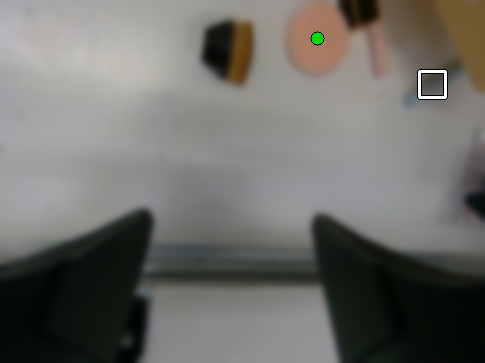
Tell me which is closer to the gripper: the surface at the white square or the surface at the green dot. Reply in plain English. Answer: Comparing distances from the fingertips to the surface at the white square and to the surface at the green dot, the shorter one belongs to the surface at the green dot.
